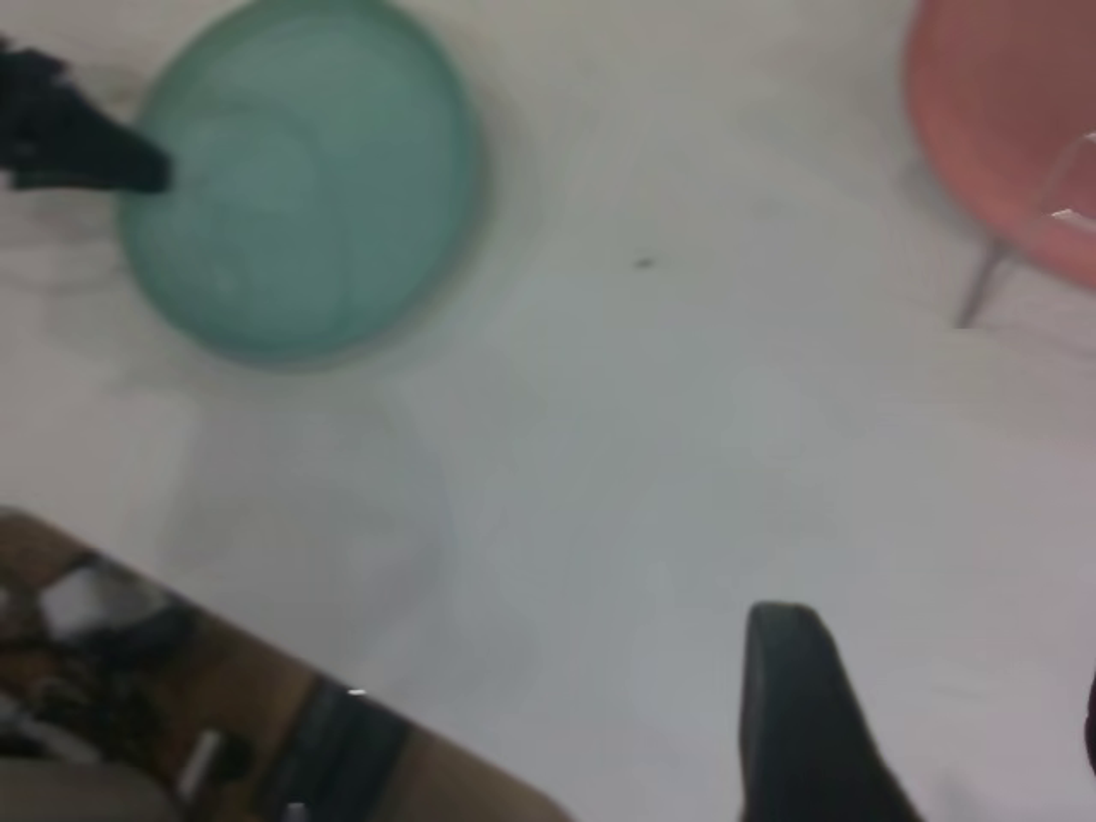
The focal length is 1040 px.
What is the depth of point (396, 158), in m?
0.560
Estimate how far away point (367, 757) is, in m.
1.278
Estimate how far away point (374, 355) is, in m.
0.530
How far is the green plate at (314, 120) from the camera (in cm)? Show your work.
Actual size ≈ 16.9 cm
Edges: (173, 181), (476, 181)
Apparent size = 476 − 173 = 303 px
Depth = focal length × actual size / apparent size = 1040 × 16.9 / 303 = 58.0 cm
